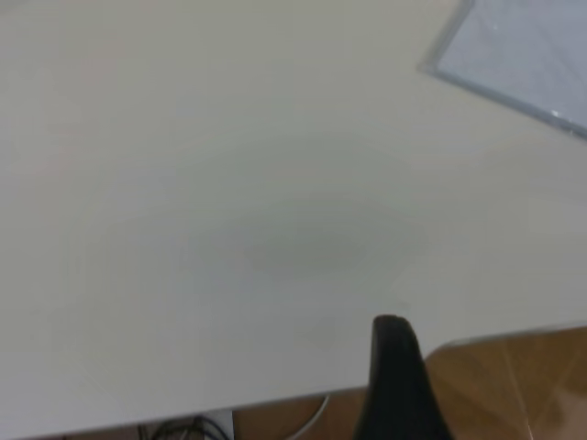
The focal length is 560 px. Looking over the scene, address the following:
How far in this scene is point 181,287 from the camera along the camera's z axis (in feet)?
1.544

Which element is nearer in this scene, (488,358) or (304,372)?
(304,372)

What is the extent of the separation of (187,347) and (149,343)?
0.032 meters

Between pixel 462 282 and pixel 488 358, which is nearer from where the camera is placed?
pixel 462 282

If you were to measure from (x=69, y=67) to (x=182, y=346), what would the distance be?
314 millimetres

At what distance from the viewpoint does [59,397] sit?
43.9 centimetres

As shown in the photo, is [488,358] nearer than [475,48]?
No

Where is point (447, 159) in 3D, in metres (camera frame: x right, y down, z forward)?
(0.134, -0.062, 0.511)

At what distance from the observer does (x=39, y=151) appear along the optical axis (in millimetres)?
530

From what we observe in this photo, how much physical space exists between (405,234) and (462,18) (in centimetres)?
24.6

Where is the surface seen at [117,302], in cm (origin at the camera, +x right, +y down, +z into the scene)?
(-15.0, 6.3, 46.7)

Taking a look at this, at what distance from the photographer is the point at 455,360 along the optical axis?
40.67 inches

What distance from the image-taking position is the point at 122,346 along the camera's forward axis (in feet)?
1.485

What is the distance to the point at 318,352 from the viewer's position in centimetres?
44.5

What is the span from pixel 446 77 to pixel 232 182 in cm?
23.1

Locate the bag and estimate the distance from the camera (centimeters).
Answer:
(523, 47), 55.2 centimeters

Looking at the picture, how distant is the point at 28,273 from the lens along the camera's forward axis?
0.481 m

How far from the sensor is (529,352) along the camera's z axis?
3.401ft
